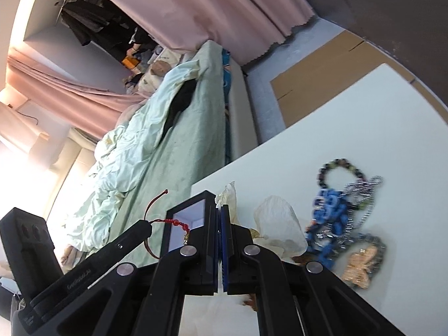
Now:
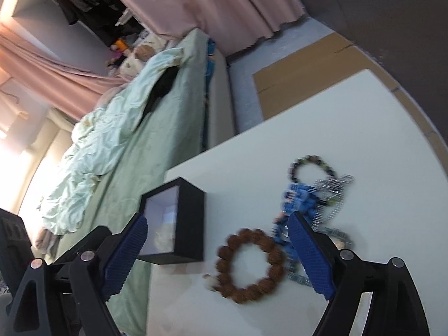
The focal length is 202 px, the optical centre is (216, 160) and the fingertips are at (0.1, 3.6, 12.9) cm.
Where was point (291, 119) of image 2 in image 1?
[314, 124]
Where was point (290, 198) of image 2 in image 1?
[319, 205]
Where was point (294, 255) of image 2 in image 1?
[327, 264]
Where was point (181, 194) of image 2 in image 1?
[208, 207]
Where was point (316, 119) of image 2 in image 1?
[340, 121]
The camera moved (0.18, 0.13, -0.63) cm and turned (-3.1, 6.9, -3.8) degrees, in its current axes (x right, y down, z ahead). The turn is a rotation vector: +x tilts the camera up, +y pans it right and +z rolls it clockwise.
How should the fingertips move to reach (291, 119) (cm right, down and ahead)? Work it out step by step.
Same point in image 1: (314, 124)
Lens distortion: too large to triangulate
Depth by eye ≈ 29.3 cm
Right of the camera ≈ 11.5 cm
Down from the camera ≈ -6.2 cm
Offset = (right, down, depth) - fingertips = (11.5, -6.2, 29.3) - (0.1, 3.6, 12.9) = (11.4, -9.8, 16.4) cm
Would closing now pinch that exact spot? no
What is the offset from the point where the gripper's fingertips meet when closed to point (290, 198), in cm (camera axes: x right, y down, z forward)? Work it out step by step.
Same point in image 1: (319, 205)
Lens distortion: too large to triangulate
Depth by eye ≈ 21.3 cm
Right of the camera ≈ 8.2 cm
Down from the camera ≈ 4.3 cm
Offset = (right, down, depth) - fingertips = (8.2, 4.3, 21.3) - (0.1, 3.6, 12.9) = (8.1, 0.7, 8.4) cm
Would closing now pinch that exact spot? no
